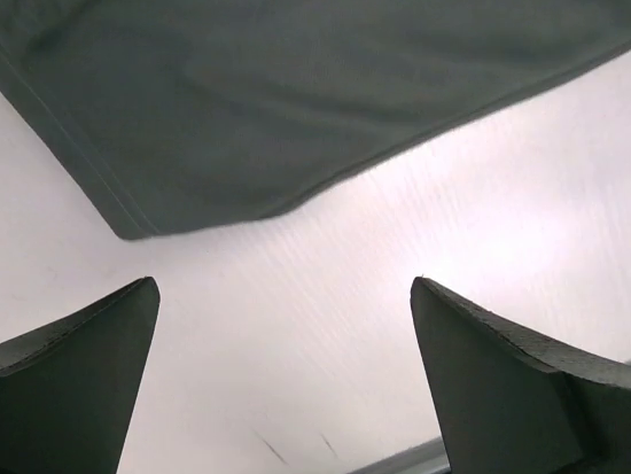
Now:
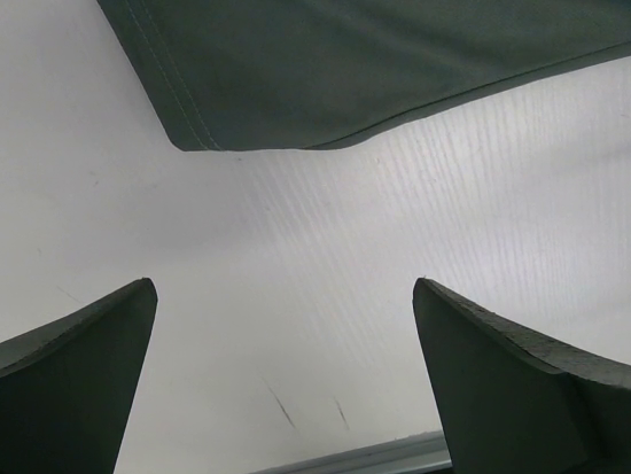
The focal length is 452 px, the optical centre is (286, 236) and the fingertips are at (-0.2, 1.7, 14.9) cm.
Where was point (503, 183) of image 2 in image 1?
[438, 221]
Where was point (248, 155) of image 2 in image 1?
[196, 235]
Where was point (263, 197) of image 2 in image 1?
[216, 268]
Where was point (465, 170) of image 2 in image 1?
[400, 216]
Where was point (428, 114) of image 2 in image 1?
[356, 173]
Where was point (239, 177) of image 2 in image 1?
[191, 254]
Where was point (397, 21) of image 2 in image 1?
[311, 99]
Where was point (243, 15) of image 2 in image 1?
[167, 114]
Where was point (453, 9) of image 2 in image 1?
[360, 84]
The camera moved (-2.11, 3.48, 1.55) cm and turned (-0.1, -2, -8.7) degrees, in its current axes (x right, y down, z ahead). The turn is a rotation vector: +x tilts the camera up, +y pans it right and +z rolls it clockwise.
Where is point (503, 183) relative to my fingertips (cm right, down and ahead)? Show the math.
Match in image 1: (438, 221)
Lens distortion: small
Without the rotation = (438, 221) rotated by (0.1, 2, 8.7) degrees = (456, 245)
Disparity in y = 245 - 183 = 62 px
Pixels from centre = 245 - 236 = 9 px
Depth = (focal length × move down - pixels from centre × move ahead) / disparity = (452 × 3.48 - 9 × 1.55) / 62 = (1572.96 - 13.95) / 62 = 1559.01 / 62 = 25.1 cm
Right of the camera = (x - centre x) × depth / focal length = (503 - 286) × 25.1 / 452 = 12.1 cm
Down from the camera = (y - centre y) × depth / focal length = (183 - 236) × 25.1 / 452 = -2.9 cm
From the fingertips = (right, down, depth) - fingertips = (12.1, -2.9, 25.1) - (-0.2, 1.7, 14.9) = (12.3, -4.6, 10.2) cm
Between the fingers? no
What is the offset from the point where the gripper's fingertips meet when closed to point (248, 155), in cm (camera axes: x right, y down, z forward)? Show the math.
Match in image 1: (196, 235)
Lens distortion: small
Without the rotation = (196, 235) rotated by (0.1, 2, 8.7) degrees = (213, 222)
Disparity in y = 222 - 155 = 67 px
Pixels from centre = 222 - 236 = -14 px
Depth = (focal length × move down - pixels from centre × move ahead) / disparity = (452 × 3.48 - (-14) × 1.55) / 67 = (1572.96 - (-21.7)) / 67 = 1594.66 / 67 = 23.8 cm
Right of the camera = (x - centre x) × depth / focal length = (248 - 286) × 23.8 / 452 = -2.0 cm
Down from the camera = (y - centre y) × depth / focal length = (155 - 236) × 23.8 / 452 = -4.3 cm
From the fingertips = (right, down, depth) - fingertips = (-2.0, -4.3, 23.8) - (-0.2, 1.7, 14.9) = (-1.8, -6.0, 8.9) cm
Between the fingers? no
